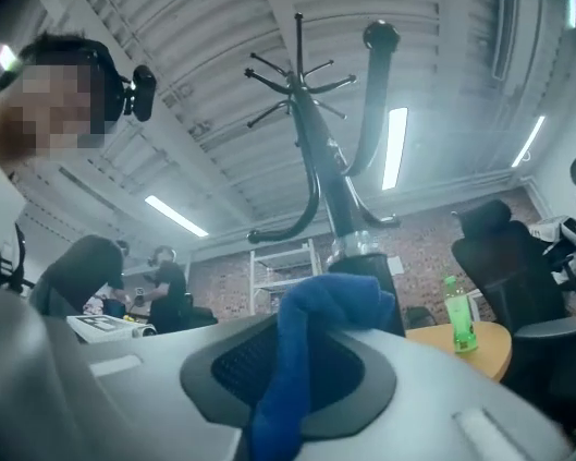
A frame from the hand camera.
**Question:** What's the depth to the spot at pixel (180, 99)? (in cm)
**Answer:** 139.4

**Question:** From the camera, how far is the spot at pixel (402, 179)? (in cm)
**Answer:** 260.1

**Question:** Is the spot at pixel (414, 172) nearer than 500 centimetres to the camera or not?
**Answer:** Yep.

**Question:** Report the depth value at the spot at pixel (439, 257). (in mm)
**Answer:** 2205

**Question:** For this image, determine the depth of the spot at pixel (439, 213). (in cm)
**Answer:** 252.5

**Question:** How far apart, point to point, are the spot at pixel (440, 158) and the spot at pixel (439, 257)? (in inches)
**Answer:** 70.1

